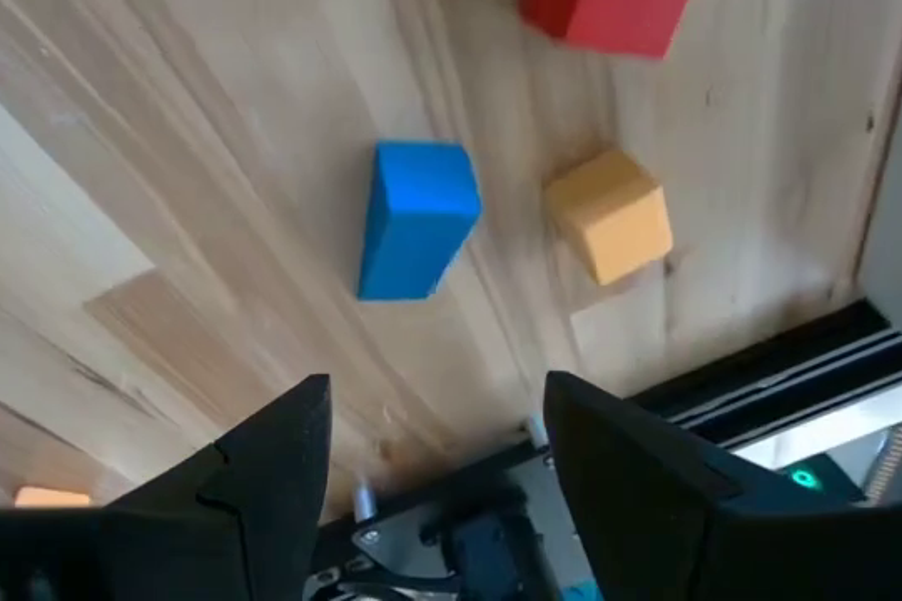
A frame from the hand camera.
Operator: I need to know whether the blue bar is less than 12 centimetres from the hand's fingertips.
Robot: yes
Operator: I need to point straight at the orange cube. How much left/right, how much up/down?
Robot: Needs 6.0 centimetres to the right and 2.0 centimetres up to point at the orange cube.
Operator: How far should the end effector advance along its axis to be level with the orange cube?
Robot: Around 7.8 centimetres forward.
